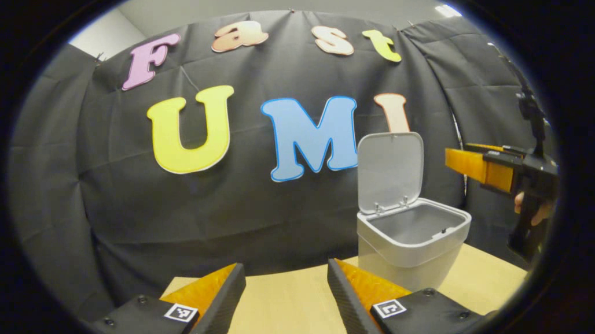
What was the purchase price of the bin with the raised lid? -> The photo does not show what the bin cost, so its purchase price cannot be determined.
Length of the straight line joining the spot at pixel 153,126 and the spot located at 288,316 in inches? -> approx. 34.1 inches
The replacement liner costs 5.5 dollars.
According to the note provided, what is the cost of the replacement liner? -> The replacement liner costs 5.5 dollars.
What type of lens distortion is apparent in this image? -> Wide-angle fisheye distortion, with darkened corners.
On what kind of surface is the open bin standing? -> It is standing on a light, wood-coloured tabletop.
